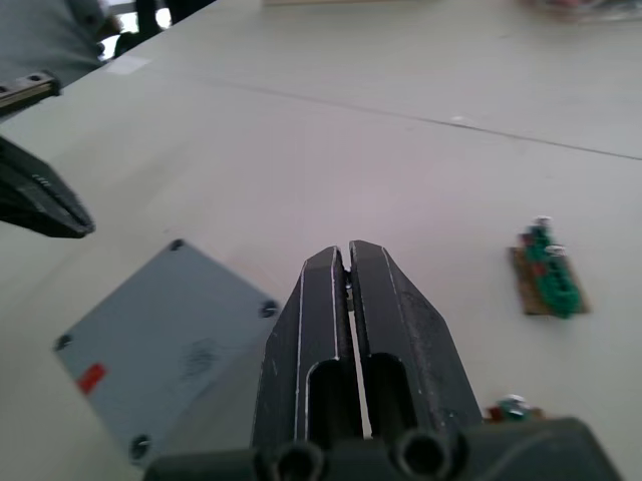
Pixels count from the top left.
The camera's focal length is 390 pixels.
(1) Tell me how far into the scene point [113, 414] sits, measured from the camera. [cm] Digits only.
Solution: 12.1
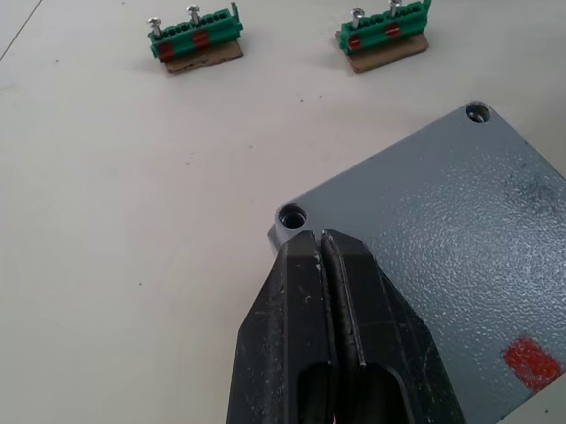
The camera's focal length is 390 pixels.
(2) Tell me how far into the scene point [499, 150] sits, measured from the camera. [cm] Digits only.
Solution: 11.1
